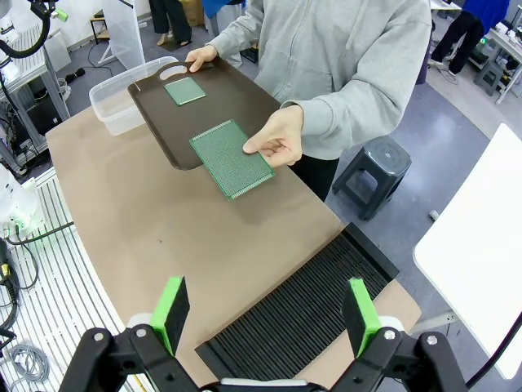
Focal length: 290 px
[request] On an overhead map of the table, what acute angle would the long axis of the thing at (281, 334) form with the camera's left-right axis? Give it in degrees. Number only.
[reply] 40
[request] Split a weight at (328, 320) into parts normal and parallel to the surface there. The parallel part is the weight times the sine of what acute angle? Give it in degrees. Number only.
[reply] 1
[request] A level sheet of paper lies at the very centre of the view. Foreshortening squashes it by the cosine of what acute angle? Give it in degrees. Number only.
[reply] 31
